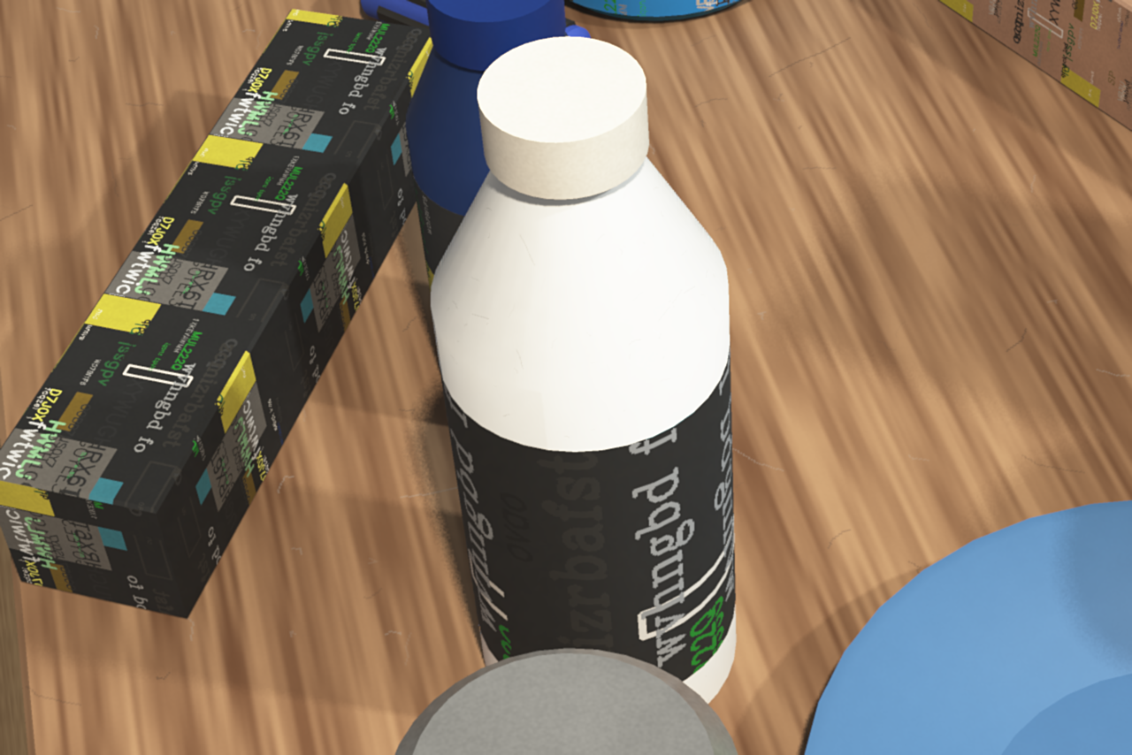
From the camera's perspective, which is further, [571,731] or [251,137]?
[251,137]

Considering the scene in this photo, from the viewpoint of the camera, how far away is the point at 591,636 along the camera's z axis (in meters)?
0.47

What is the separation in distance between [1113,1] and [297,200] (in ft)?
0.74

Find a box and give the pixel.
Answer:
[217,323]

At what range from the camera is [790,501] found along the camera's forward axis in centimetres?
54.0

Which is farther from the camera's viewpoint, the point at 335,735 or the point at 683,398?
the point at 335,735

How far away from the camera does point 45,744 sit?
505mm

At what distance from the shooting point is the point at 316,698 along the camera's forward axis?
50.9 centimetres

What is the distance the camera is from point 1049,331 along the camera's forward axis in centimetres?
57.5

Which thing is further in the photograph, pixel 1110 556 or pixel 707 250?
pixel 1110 556

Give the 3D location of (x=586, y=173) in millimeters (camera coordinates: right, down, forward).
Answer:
(4, -36, 397)

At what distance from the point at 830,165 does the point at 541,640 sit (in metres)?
0.20

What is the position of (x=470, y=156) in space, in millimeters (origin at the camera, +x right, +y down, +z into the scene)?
(-21, -49, 500)

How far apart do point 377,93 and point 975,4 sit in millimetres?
182

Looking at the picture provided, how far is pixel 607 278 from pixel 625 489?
4.8 centimetres

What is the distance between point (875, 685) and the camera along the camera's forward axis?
1.577ft

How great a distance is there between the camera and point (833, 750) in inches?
18.43

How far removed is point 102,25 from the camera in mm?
694
